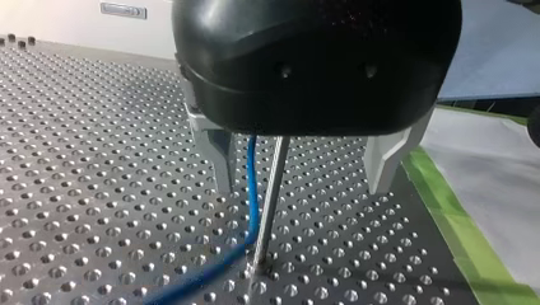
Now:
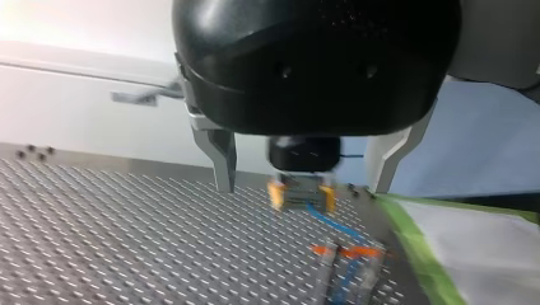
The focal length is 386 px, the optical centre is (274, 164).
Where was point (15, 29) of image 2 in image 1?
out of view
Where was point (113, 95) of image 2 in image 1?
[101, 5]
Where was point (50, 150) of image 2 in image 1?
[31, 39]
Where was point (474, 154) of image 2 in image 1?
[470, 61]
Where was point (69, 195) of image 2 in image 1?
[49, 74]
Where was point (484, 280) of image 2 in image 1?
[465, 161]
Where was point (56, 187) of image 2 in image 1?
[36, 67]
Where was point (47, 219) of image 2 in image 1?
[26, 90]
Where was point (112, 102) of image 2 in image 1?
[101, 13]
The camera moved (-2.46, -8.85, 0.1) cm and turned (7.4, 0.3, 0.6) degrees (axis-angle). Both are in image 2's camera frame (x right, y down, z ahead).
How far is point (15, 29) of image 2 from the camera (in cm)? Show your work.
In image 1: out of view, so can't triangulate
Depth by eye ≈ 105.7 cm
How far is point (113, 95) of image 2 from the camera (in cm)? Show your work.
In image 1: (101, 5)
Lens distortion: small
Corrected for the turn = (101, 5) rotated by (-7.4, -0.3, -0.6) degrees = (105, 62)
Disparity in y = 62 − 95 = -33 px
Pixels from centre = 62 − 164 = -102 px
Depth = (focal length × move down − pixels from centre × move ahead) / disparity = (386 × (-8.85) − (-102) × 0.1) / (-33) = (-3416.1 − (-10.2)) / (-33) = -3405.9 / (-33) = 103.2 cm
